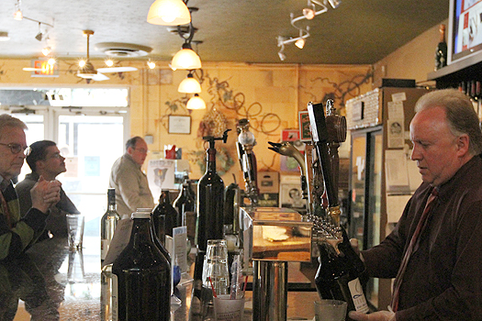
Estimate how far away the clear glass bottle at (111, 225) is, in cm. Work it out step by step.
Edge pixels: (115, 194), (101, 260)
Real size ≈ 28.9 cm
Apparent size = √((115 - 101)² + (260 - 194)²) = 67 px
Focal length ≈ 540 px
Depth = focal length · real size / apparent size = 540 · 28.9 / 67 = 232.9 cm
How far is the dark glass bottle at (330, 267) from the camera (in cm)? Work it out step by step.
Edge pixels: (326, 241), (326, 299)
Real size ≈ 15.3 cm
Apparent size = 299 - 241 = 58 px
Depth = focal length · real size / apparent size = 540 · 15.3 / 58 = 142.4 cm
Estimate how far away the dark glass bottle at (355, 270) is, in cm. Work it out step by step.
Edge pixels: (344, 229), (359, 312)
Real size ≈ 22.2 cm
Apparent size = √((359 - 344)² + (312 - 229)²) = 84 px
Depth = focal length · real size / apparent size = 540 · 22.2 / 84 = 142.7 cm
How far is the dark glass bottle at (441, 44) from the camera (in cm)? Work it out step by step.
Edge pixels: (441, 24), (440, 68)
Real size ≈ 38.2 cm
Apparent size = √((441 - 440)² + (68 - 24)²) = 44 px
Depth = focal length · real size / apparent size = 540 · 38.2 / 44 = 468.8 cm
